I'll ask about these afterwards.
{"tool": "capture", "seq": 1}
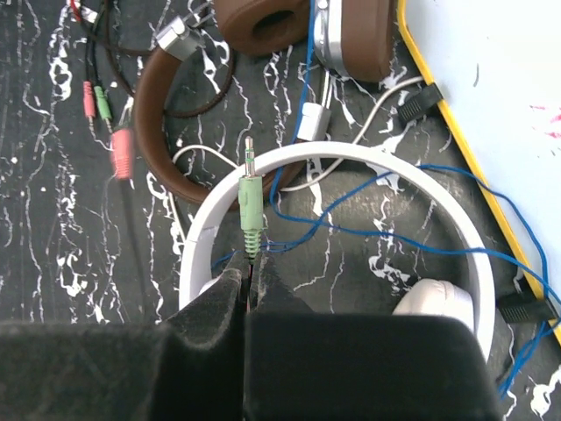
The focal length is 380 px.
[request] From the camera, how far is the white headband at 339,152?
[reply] 227 mm
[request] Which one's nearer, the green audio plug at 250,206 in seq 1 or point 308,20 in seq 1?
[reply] the green audio plug at 250,206 in seq 1
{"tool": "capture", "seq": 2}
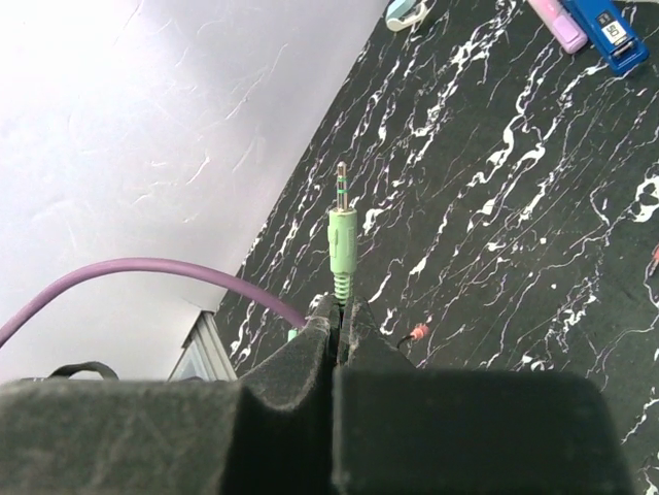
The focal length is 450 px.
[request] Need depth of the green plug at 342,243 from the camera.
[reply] 137 mm
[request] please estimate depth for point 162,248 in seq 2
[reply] 828 mm
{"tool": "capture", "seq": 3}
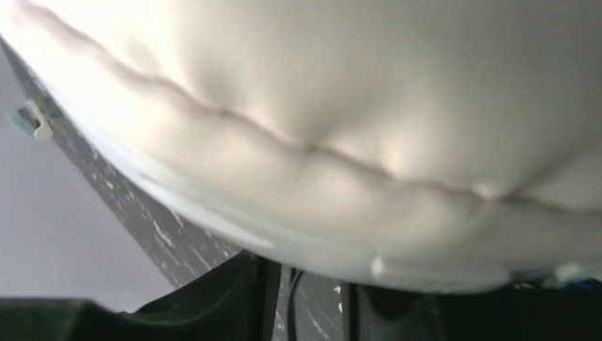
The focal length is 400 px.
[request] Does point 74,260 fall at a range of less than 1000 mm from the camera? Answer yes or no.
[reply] yes
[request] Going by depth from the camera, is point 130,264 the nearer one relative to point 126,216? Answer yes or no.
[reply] no
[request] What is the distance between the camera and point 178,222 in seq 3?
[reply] 406 mm
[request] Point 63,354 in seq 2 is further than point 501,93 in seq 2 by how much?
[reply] 313 mm
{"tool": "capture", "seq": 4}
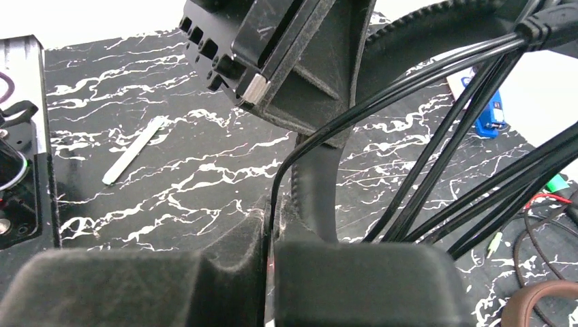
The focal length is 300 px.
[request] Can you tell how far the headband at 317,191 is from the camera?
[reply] 168 mm
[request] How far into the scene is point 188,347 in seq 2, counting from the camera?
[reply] 948 mm
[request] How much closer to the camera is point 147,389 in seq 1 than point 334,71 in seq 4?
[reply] 103 mm
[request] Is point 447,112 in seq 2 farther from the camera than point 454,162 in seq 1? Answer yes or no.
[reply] yes
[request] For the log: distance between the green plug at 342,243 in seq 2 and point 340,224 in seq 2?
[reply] 6 mm
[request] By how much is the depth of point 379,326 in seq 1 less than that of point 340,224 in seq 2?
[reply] 102 mm
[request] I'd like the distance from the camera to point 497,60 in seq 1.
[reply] 216 mm
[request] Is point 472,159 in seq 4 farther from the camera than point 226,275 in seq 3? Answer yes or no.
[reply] yes
